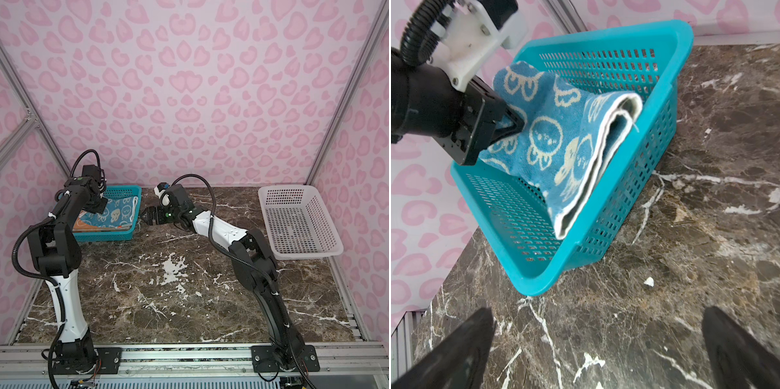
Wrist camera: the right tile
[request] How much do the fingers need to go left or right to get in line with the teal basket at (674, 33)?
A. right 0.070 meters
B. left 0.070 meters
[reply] A
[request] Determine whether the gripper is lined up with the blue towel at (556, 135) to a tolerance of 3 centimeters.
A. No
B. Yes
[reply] A
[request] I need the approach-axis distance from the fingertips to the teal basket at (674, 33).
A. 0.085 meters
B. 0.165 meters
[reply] B
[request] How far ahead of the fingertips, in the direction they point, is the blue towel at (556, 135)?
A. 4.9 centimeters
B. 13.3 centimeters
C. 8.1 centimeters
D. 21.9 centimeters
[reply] D
